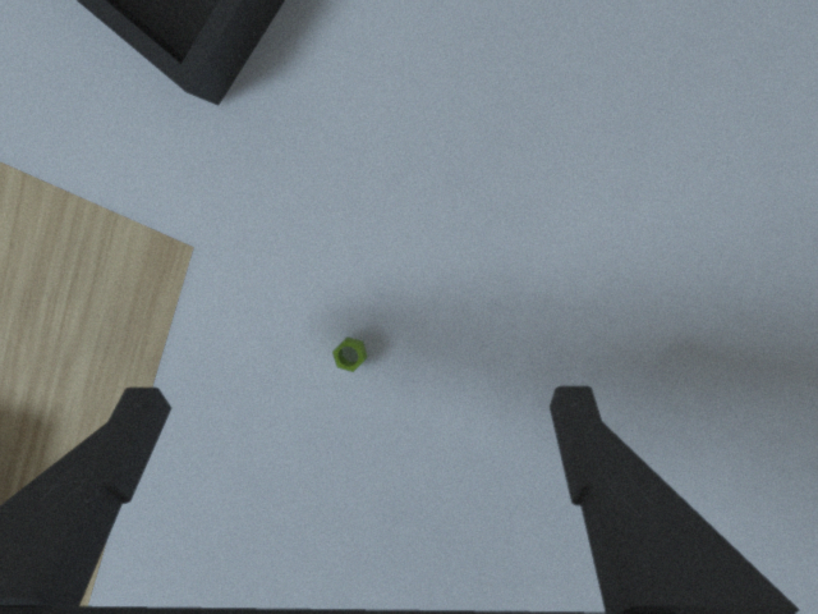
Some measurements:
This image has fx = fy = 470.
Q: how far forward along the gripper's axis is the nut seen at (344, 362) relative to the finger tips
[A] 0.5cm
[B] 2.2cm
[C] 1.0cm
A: B
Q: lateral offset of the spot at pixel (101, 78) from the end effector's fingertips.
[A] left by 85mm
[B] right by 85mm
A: A
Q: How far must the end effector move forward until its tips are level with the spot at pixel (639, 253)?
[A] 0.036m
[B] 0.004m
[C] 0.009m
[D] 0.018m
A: A
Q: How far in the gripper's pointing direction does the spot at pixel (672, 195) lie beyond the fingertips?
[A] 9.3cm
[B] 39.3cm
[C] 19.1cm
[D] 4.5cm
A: D
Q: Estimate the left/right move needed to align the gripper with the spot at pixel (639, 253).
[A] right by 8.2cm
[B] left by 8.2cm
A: A
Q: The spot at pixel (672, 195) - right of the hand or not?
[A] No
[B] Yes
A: B
